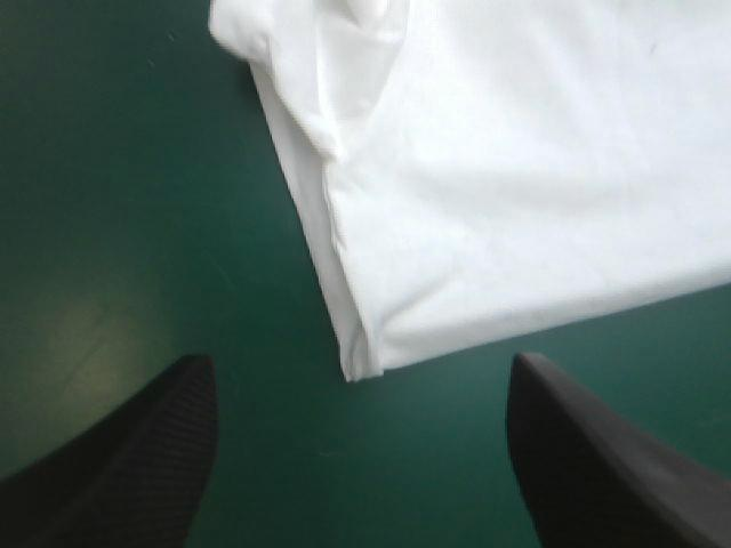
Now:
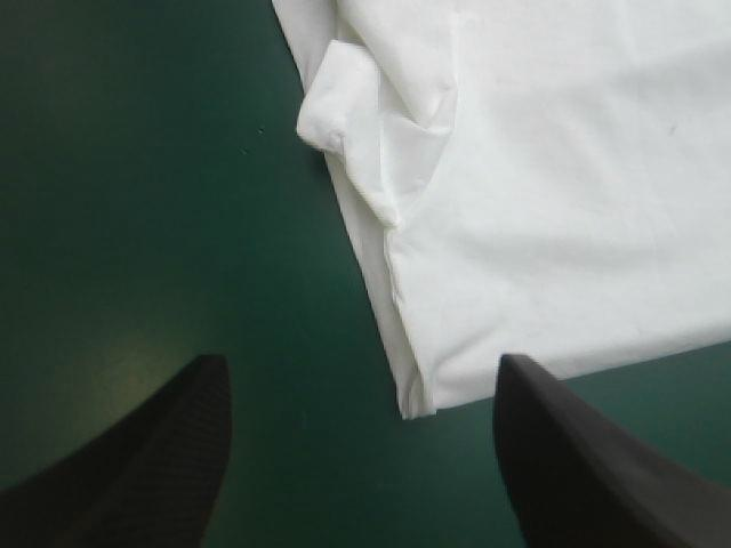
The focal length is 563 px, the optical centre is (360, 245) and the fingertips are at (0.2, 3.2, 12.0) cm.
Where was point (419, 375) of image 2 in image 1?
[364, 333]
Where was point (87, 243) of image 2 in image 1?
out of view
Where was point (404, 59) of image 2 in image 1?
out of view
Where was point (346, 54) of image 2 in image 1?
out of view
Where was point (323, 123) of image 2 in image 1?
[243, 20]
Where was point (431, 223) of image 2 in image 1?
[377, 155]
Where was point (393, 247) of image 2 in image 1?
[333, 183]
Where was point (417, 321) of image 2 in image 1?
[361, 271]
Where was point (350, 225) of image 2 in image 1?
[282, 155]
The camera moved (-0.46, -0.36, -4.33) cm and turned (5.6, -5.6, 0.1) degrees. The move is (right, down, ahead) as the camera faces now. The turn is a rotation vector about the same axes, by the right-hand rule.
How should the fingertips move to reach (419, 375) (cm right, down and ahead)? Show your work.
Match in image 1: (364, 333)
Lens distortion: small
Corrected for the turn = (364, 333) rotated by (-5.6, 5.6, -0.1) degrees = (420, 391)
Disparity in y = 391 - 375 = 16 px
Pixels from centre = 391 - 245 = 146 px
Depth = (focal length * move down - pixels from centre * move ahead) / disparity = (563 * (-0.36) - 146 * (-4.33)) / 16 = (-202.68 - (-632.18)) / 16 = 429.5 / 16 = 26.8 cm
Right of the camera = (x - centre x) * depth / focal length = (419 - 360) * 26.8 / 563 = 2.8 cm
Down from the camera = (y - centre y) * depth / focal length = (375 - 245) * 26.8 / 563 = 6.2 cm
From the fingertips = (right, down, depth) - fingertips = (2.8, 6.2, 26.8) - (0.2, 3.2, 12.0) = (2.6, 3.0, 14.8) cm
Would closing now pinch that exact spot? no
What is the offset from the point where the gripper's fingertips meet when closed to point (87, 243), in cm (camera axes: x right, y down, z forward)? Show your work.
Match in image 1: out of view, so can't triangulate
Depth by eye ≈ 29.2 cm
Right of the camera ≈ -14.0 cm
Down from the camera ≈ -0.1 cm
From the fingertips = (right, down, depth) - fingertips = (-14.0, -0.1, 29.2) - (0.2, 3.2, 12.0) = (-14.2, -3.3, 17.2) cm
Would closing now pinch that exact spot? no
